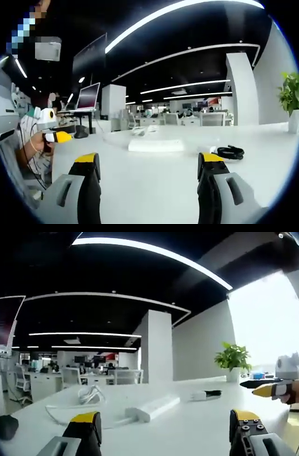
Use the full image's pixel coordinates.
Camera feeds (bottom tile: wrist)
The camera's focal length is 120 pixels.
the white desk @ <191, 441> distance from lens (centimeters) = 14.8
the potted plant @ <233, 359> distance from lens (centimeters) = 81.8
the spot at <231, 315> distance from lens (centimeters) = 226.8
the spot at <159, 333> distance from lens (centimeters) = 391.1
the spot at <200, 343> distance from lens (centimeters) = 327.8
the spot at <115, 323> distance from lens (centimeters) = 470.8
